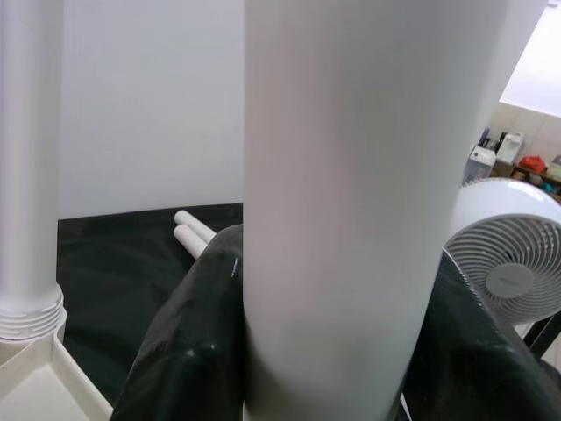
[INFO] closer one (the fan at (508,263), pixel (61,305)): pixel (61,305)
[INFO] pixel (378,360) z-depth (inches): 2.2
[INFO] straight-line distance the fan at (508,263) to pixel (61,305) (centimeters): 63.3
